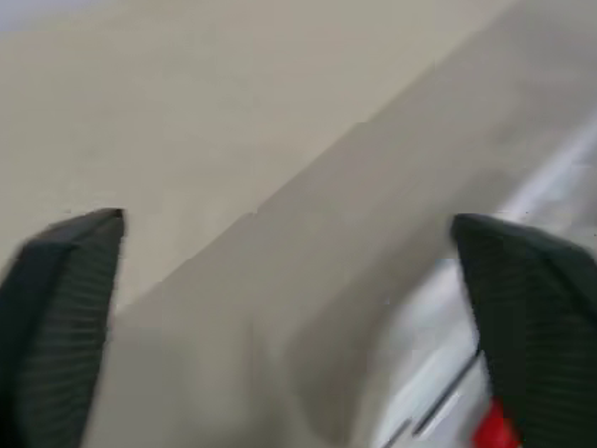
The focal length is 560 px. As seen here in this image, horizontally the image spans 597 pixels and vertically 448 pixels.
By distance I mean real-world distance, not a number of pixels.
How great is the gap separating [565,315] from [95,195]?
0.33m

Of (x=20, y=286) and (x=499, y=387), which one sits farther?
(x=499, y=387)

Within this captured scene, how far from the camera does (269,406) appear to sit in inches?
9.61

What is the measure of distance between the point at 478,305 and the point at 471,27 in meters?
0.49

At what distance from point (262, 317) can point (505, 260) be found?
0.669 ft

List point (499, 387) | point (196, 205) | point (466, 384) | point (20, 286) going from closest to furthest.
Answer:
point (20, 286)
point (499, 387)
point (466, 384)
point (196, 205)

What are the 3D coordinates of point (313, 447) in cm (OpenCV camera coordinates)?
(0.6, 9.0, 23.3)

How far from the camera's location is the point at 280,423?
23.9cm

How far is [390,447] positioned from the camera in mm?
220

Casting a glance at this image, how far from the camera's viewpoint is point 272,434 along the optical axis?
0.23m

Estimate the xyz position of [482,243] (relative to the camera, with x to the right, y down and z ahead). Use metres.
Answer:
(0.030, 0.003, 0.096)

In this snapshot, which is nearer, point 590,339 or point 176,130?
point 590,339

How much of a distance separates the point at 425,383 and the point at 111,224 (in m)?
0.18

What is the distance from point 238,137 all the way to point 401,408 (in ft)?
0.78

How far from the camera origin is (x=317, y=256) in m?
0.32

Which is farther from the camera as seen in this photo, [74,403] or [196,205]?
[196,205]

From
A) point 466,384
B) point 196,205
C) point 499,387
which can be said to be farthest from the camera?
point 196,205

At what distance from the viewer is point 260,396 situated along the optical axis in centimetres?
24.7

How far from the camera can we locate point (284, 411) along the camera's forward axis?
243mm

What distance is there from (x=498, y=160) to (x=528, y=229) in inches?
11.92

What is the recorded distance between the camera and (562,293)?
0.07 m

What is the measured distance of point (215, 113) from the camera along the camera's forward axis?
1.395 ft

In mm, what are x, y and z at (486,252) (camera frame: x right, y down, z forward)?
(30, 5, 94)
